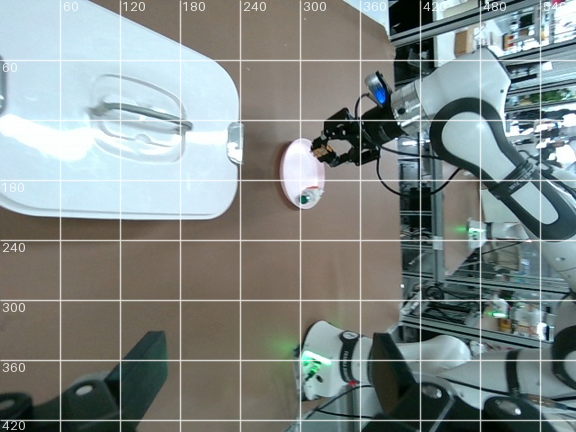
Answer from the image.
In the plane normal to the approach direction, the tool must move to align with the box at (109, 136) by 197 millimeters to the left and 137 millimeters up.
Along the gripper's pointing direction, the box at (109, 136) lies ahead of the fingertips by 244 millimeters.
